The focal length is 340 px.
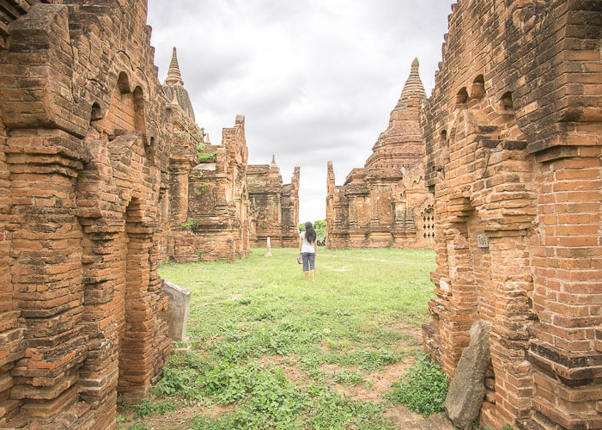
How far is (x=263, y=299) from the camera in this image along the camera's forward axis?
28.0 feet

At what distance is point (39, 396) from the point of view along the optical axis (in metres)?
2.73

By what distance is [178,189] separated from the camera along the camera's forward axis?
52.6ft

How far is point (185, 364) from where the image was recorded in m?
5.06

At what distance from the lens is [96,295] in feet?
11.1

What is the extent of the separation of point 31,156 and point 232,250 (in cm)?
1383

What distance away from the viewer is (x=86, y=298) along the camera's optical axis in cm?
336

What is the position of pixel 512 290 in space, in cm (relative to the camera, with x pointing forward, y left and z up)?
(335, -203, -72)

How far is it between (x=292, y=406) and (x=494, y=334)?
2.32 meters

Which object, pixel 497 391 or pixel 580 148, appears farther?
pixel 497 391

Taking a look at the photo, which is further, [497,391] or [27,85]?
[497,391]

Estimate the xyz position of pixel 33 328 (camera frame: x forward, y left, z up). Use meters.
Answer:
(2.80, 2.23, -0.94)

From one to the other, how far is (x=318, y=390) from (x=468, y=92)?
419 cm

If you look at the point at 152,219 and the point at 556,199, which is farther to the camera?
the point at 152,219

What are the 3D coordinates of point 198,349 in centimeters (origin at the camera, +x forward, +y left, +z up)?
(564, 170, -223)

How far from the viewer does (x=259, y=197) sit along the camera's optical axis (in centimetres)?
2894

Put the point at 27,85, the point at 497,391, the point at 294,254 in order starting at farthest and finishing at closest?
the point at 294,254 > the point at 497,391 > the point at 27,85

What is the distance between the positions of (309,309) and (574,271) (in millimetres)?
5650

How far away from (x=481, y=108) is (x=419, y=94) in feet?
88.7

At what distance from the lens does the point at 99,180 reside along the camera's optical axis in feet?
10.8

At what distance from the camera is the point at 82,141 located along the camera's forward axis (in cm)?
323

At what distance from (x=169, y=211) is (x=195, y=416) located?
528 inches

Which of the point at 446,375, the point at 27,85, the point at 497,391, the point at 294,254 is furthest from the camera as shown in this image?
the point at 294,254
